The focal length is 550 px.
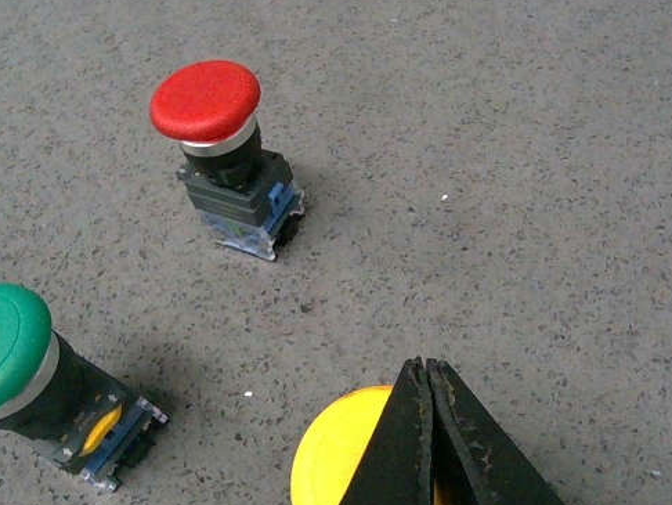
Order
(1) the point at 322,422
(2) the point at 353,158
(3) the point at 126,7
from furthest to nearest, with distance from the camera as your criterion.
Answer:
1. (3) the point at 126,7
2. (2) the point at 353,158
3. (1) the point at 322,422

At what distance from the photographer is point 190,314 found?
0.751 feet

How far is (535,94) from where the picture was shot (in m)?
0.278

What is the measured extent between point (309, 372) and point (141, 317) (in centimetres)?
7.6

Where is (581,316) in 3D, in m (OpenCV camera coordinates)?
(0.093, 0.024, 0.205)

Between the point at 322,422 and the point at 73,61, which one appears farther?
the point at 73,61

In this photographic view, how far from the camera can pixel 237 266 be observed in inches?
9.44

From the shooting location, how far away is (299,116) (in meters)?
0.293

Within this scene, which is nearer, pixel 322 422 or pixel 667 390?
pixel 322 422

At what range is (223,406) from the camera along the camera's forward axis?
0.204 meters

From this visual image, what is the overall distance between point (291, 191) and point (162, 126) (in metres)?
0.065

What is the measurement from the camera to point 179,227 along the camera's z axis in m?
0.257

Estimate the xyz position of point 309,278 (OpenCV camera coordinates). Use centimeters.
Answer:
(-1.1, 1.1, 23.2)

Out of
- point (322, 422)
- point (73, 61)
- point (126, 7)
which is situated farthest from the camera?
point (126, 7)

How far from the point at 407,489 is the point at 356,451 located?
0.045 m

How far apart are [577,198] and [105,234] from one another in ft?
0.706

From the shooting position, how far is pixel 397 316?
0.710 ft

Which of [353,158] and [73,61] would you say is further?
[73,61]

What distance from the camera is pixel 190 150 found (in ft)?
0.628

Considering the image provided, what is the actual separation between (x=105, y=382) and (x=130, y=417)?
1.8 cm

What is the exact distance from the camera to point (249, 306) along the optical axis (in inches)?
8.95

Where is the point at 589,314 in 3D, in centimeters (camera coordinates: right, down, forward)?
(9.7, 2.4, 20.5)

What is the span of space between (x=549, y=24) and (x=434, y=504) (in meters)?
0.303
